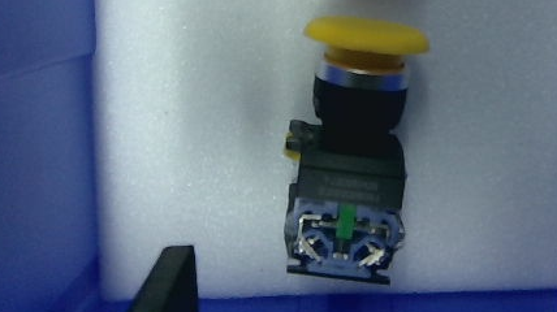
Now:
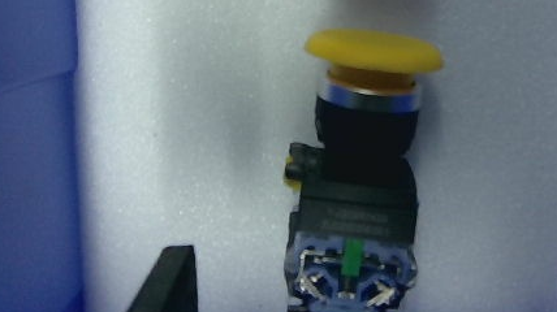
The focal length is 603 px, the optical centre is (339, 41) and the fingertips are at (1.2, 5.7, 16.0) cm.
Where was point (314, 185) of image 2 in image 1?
[311, 156]
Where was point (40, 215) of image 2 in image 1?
[60, 185]
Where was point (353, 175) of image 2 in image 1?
[347, 147]
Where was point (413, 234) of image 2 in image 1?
[401, 201]
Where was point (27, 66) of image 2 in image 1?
[46, 50]
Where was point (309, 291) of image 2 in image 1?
[306, 253]
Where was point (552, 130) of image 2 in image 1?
[529, 110]
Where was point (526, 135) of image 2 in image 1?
[506, 114]
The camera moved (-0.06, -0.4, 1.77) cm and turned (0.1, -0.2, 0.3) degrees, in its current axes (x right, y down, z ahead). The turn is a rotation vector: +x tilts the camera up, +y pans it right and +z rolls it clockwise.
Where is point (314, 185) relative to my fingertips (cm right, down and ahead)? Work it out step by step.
In image 1: (311, 156)
Lens distortion: small
Without the rotation = (311, 156) rotated by (-0.1, 0.2, -0.3) degrees = (314, 157)
Shift in y = 157 − 185 = -28 px
Pixels from centre = 157 − 41 = 116 px
Depth = (focal length × move down − pixels from centre × move ahead) ÷ shift = (603 × (-0.4) − 116 × 1.77) ÷ (-28) = (-241.2 − 205.32) ÷ (-28) = -446.52 ÷ (-28) = 15.9 cm
Right of the camera = (x − centre x) × depth ÷ focal length = (314 − 339) × 15.9 ÷ 603 = -0.7 cm
Down from the camera = (y − centre y) × depth ÷ focal length = (185 − 41) × 15.9 ÷ 603 = 3.8 cm
Offset = (right, down, depth) − fingertips = (-0.7, 3.8, 15.9) − (1.2, 5.7, 16.0) = (-1.9, -1.9, -0.1) cm
Would closing now pinch that exact spot? no
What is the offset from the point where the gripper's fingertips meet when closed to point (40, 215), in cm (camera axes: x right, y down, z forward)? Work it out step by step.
In image 1: (60, 185)
Lens distortion: small
Without the rotation = (60, 185) rotated by (-0.1, 0.2, -0.3) degrees = (63, 187)
Shift in y = 187 − 215 = -28 px
Pixels from centre = 187 − 41 = 146 px
Depth = (focal length × move down − pixels from centre × move ahead) ÷ shift = (603 × (-0.4) − 146 × 1.77) ÷ (-28) = (-241.2 − 258.42) ÷ (-28) = -499.62 ÷ (-28) = 17.8 cm
Right of the camera = (x − centre x) × depth ÷ focal length = (40 − 339) × 17.8 ÷ 603 = -8.8 cm
Down from the camera = (y − centre y) × depth ÷ focal length = (215 − 41) × 17.8 ÷ 603 = 5.1 cm
Offset = (right, down, depth) − fingertips = (-8.8, 5.1, 17.8) − (1.2, 5.7, 16.0) = (-10.0, -0.6, 1.8) cm
Would closing now pinch that exact spot? no
